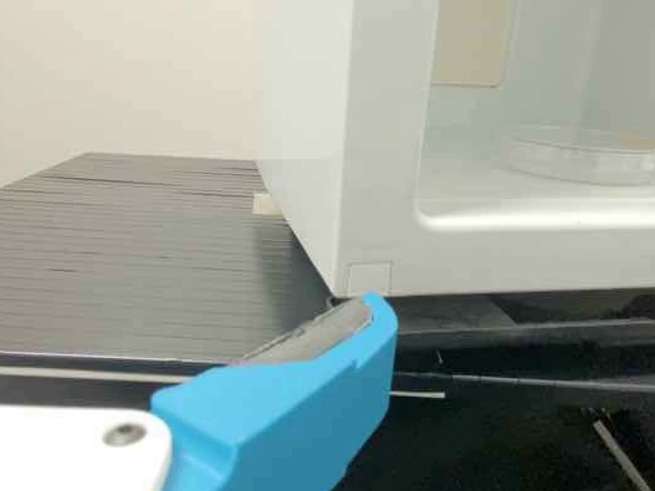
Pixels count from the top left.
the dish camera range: 333 millimetres.
